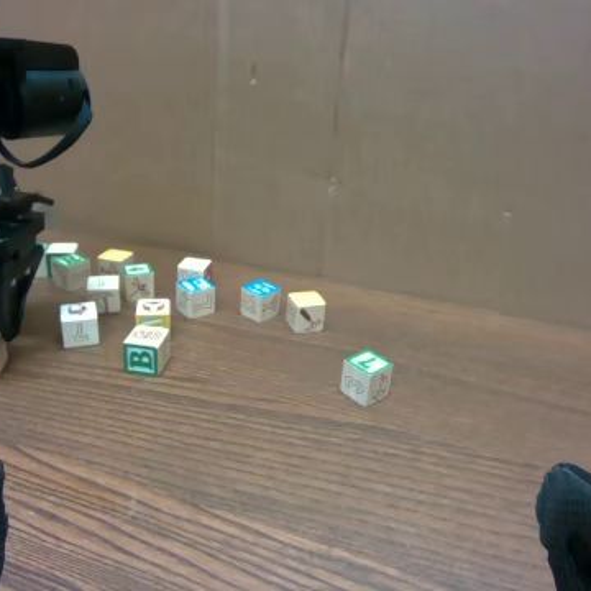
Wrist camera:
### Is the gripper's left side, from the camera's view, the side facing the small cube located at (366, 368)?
No

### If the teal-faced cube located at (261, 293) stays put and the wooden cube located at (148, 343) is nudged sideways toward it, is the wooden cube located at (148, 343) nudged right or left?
Right

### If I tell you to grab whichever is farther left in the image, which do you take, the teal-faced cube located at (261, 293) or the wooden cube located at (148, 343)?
The wooden cube

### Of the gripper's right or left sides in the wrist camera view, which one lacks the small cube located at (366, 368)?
Left

